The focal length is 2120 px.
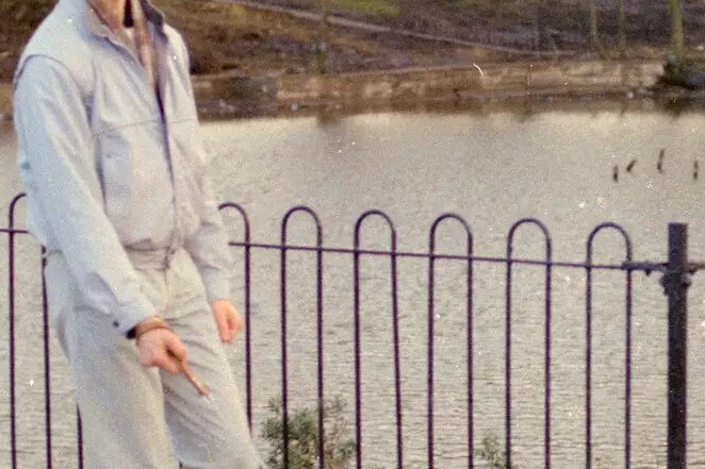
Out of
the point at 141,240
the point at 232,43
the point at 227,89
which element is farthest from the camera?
the point at 232,43

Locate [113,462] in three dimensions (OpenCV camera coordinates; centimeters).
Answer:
(-59, 56, 529)

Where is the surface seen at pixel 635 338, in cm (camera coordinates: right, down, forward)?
(169, 63, 1263)

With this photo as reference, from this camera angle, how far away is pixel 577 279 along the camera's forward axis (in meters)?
15.5

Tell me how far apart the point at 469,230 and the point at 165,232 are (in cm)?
83

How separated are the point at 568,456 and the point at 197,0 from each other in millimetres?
30744

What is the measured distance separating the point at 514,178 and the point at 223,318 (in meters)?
15.7

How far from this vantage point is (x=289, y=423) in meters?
6.61

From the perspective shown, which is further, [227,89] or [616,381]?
[227,89]

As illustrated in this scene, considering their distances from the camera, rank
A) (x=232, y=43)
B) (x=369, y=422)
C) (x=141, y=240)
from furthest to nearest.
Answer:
1. (x=232, y=43)
2. (x=369, y=422)
3. (x=141, y=240)

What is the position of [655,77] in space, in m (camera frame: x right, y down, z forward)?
(5.01, -2.61, 34.89)

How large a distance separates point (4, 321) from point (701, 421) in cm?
526

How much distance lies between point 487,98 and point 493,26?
9.38 meters

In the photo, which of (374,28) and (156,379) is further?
(374,28)

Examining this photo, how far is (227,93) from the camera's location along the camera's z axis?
2999 cm

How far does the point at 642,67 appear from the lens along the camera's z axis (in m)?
35.0

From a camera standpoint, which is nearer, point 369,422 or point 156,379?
point 156,379

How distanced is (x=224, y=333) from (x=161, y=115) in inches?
25.4

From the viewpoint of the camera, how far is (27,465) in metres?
9.20

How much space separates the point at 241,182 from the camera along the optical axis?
828 inches

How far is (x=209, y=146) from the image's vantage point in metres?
24.4

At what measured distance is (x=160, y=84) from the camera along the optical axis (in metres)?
5.35

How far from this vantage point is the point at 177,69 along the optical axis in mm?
5456
